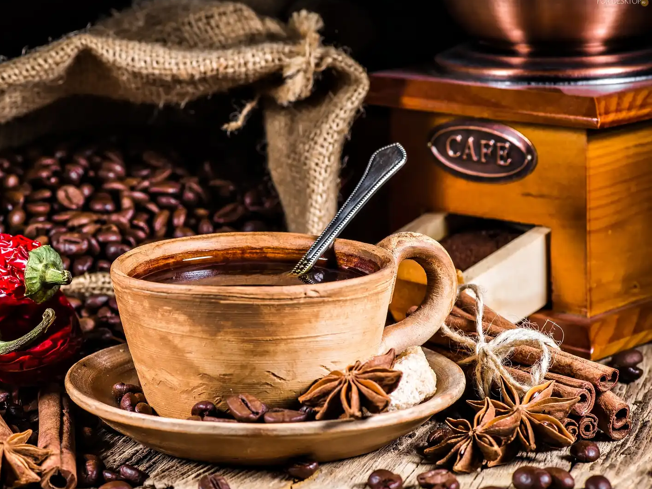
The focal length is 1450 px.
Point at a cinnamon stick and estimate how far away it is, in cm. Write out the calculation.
Location: (533, 357)
Opposite edges: (435, 334), (618, 380)
Apparent span = √((618 − 435)² + (380 − 334)²) = 189 px
Actual span ≈ 6.6 cm
Distance = focal length × actual span ÷ apparent span = 1450 × 6.6 ÷ 189 = 50.6 cm
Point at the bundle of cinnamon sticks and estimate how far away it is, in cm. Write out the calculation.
Location: (560, 372)
Opposite edges: (447, 316), (629, 422)
Apparent span = √((629 − 447)² + (422 − 316)²) = 211 px
Actual span ≈ 7.3 cm
Distance = focal length × actual span ÷ apparent span = 1450 × 7.3 ÷ 211 = 50.2 cm
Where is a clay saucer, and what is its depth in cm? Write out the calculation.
Location: (250, 438)
Opposite edges: (70, 395), (452, 402)
Apparent span = √((452 − 70)² + (402 − 395)²) = 382 px
Actual span ≈ 12.0 cm
Distance = focal length × actual span ÷ apparent span = 1450 × 12.0 ÷ 382 = 45.5 cm
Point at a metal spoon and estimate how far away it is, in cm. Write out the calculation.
Location: (354, 204)
Opposite edges: (298, 274), (400, 145)
Apparent span = √((400 − 298)² + (274 − 145)²) = 164 px
Actual span ≈ 5.7 cm
Distance = focal length × actual span ÷ apparent span = 1450 × 5.7 ÷ 164 = 50.4 cm
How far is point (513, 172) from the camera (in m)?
0.567
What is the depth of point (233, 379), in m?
0.462
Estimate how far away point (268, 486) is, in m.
0.462
